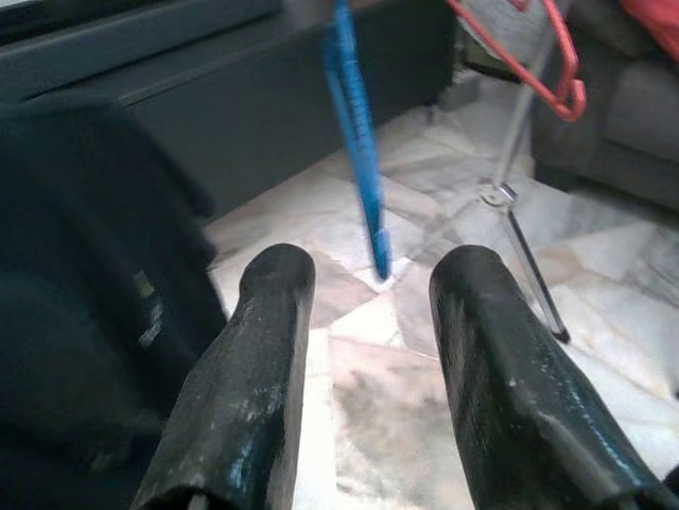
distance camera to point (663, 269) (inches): 38.7
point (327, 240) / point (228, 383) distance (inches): 42.9
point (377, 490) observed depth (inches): 28.4
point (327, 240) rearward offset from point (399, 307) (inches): 6.5
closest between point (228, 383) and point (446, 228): point (228, 383)
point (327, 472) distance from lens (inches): 29.4
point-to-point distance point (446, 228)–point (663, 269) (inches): 20.1
